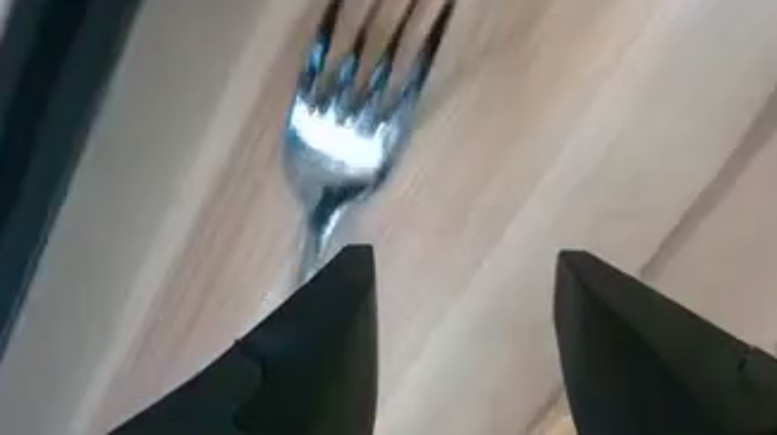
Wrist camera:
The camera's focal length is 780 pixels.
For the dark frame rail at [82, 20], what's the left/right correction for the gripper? 0.069 m left
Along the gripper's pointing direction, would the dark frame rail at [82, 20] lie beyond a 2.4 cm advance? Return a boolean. true
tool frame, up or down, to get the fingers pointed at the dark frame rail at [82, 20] up
